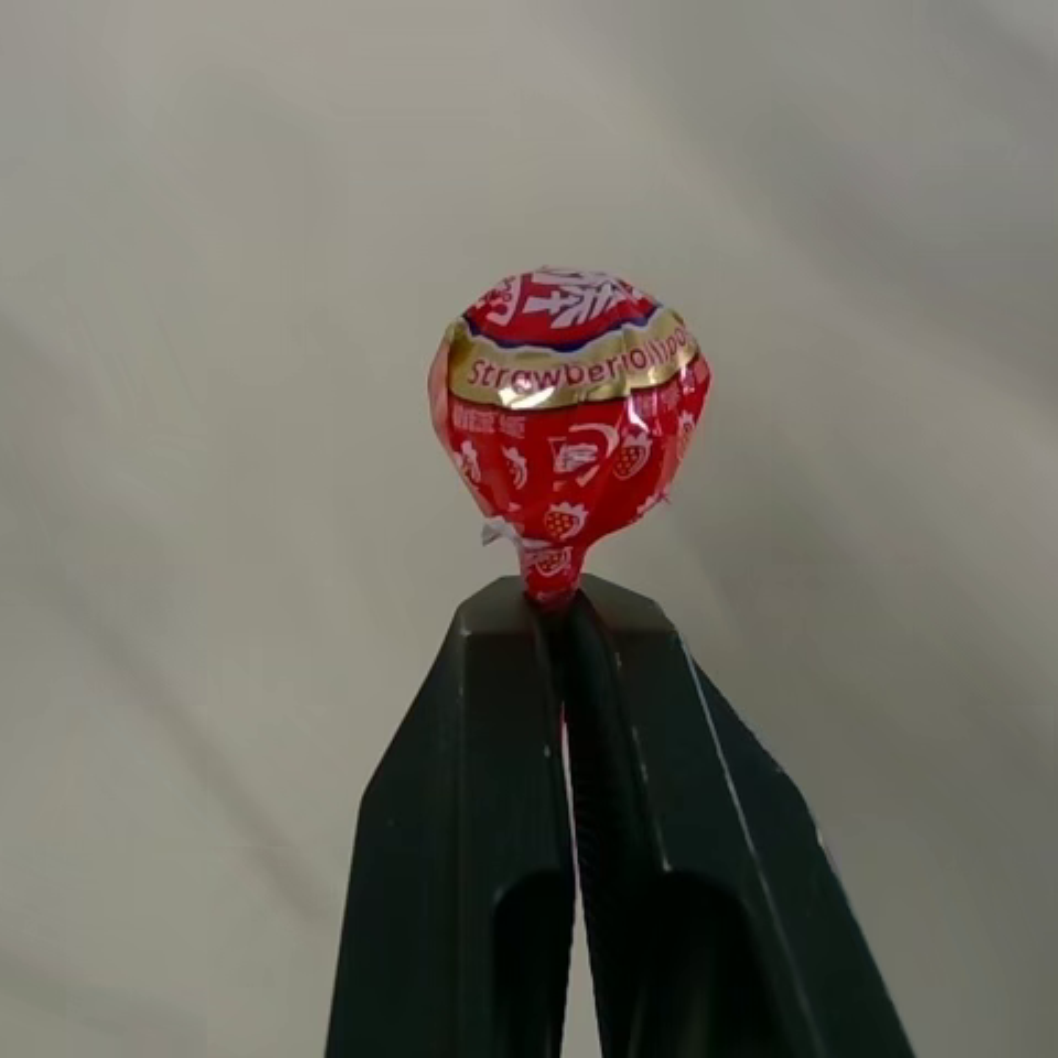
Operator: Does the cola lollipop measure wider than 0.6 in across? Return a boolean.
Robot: true
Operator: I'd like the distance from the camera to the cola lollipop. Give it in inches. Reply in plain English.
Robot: The estimated depth of the cola lollipop from the camera is 3.2 in.
